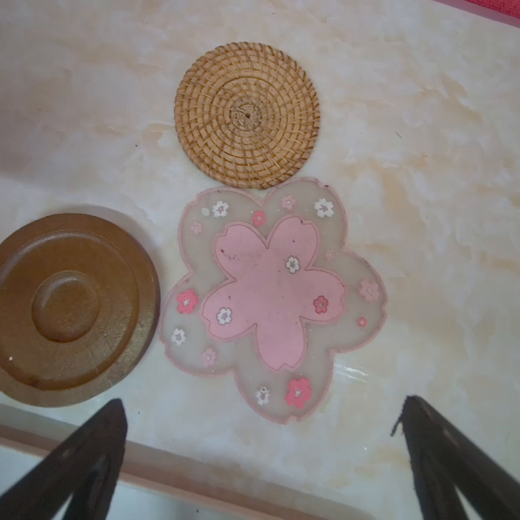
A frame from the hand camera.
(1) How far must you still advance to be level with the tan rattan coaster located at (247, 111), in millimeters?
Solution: 177 millimeters forward.
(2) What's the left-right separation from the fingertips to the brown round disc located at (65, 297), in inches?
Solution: 5.0 inches to the left, approximately.
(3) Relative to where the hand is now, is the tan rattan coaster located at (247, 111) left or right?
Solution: I'm going with left.
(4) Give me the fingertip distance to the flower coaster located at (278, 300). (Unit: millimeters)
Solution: Looks like 107 millimeters.
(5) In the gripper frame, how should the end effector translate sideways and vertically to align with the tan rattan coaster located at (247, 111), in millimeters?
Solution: Move 13 millimeters to the left and 78 millimeters up.
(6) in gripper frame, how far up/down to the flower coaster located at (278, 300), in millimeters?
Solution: The TCP, moving up or down in the gripper frame to center on the flower coaster located at (278, 300), needs to go 29 millimeters down.
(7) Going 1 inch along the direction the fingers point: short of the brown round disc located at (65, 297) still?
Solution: yes
